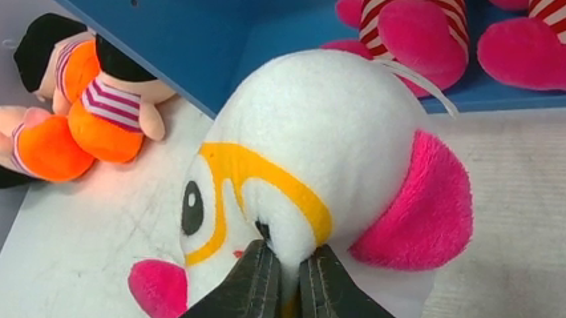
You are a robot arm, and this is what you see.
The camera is 0.315 meters above the work surface.
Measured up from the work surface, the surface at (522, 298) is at 0.000 meters.
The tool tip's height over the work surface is 0.200 meters.
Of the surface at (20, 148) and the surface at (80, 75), the surface at (20, 148) is higher.
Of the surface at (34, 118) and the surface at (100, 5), the surface at (100, 5) is higher.
